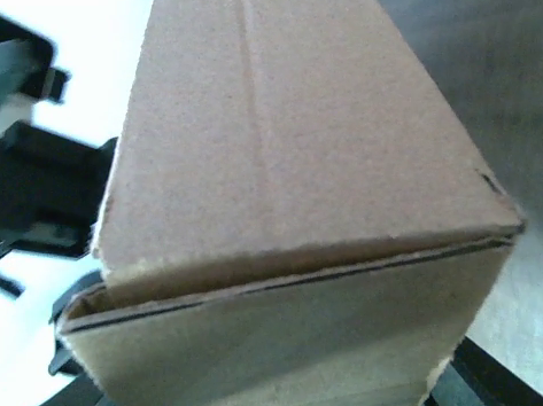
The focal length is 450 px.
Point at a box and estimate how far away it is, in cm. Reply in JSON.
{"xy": [308, 231], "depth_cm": 5.0}
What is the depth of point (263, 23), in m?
0.09
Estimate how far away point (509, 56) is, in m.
0.16
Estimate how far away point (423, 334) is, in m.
0.06
